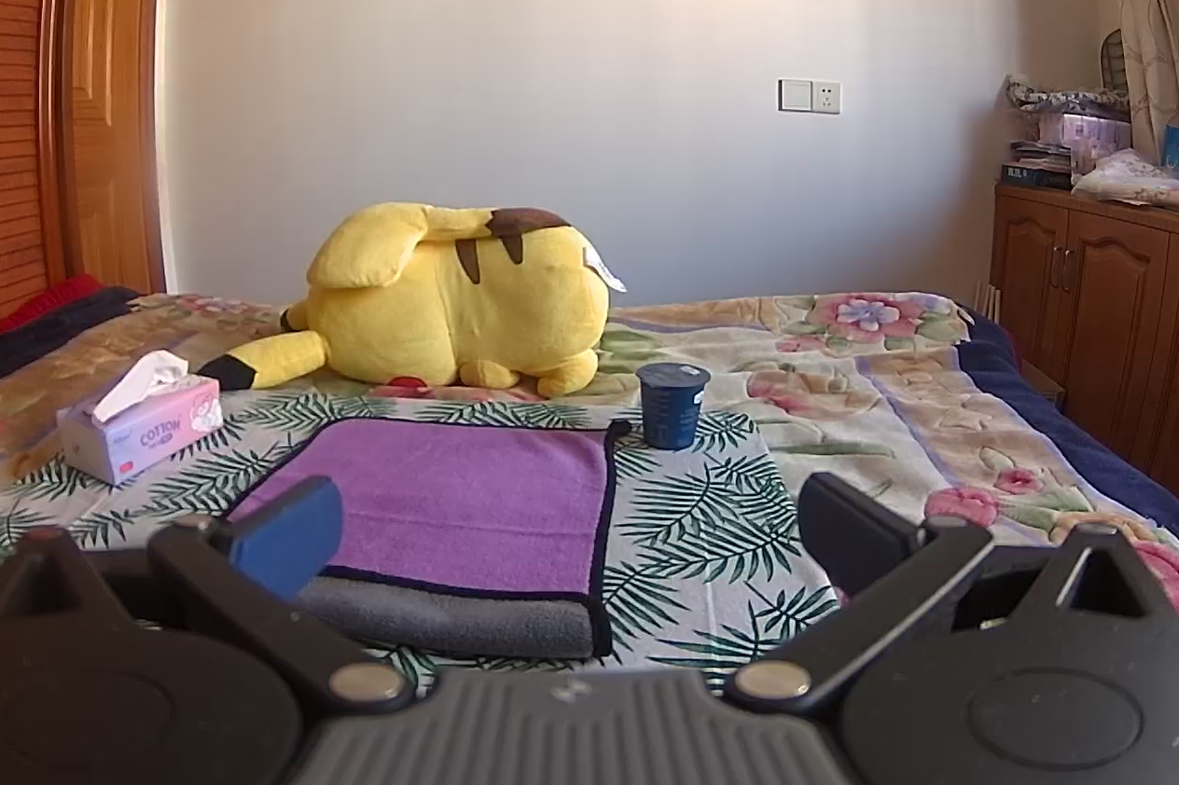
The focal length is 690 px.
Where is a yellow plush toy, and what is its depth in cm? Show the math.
Position in the image: (422, 293)
Edge pixels: (412, 377), (416, 204)
Apparent size = √((416 − 412)² + (377 − 204)²) = 173 px
True size ≈ 20.7 cm
Distance = focal length × true size ÷ apparent size = 690 × 20.7 ÷ 173 = 82.6 cm
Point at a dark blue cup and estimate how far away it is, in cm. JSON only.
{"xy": [671, 385], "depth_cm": 58.1}
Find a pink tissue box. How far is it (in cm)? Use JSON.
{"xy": [147, 432], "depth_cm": 50.8}
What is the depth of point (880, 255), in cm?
168.7
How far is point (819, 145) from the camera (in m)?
1.639
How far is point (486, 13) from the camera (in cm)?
162.7
